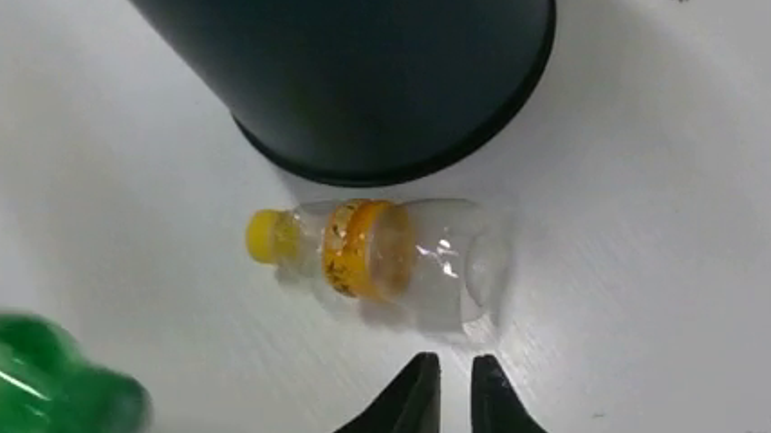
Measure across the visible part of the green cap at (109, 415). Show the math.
True span ≈ 3.4 cm
Endpoints: (58, 403), (144, 424)
Span in the image = √((144 − 58)² + (424 − 403)²) = 89 px
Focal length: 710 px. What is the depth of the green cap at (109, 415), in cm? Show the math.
Depth = focal length × true span / span in the image = 710 × 3.4 / 89 = 27.1 cm
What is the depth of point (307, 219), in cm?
41.0
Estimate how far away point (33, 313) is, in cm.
45.9
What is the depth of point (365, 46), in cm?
33.1
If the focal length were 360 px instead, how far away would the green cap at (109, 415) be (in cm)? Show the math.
Depth = focal length × true span / span in the image = 360 × 3.4 / 89 = 13.8 cm
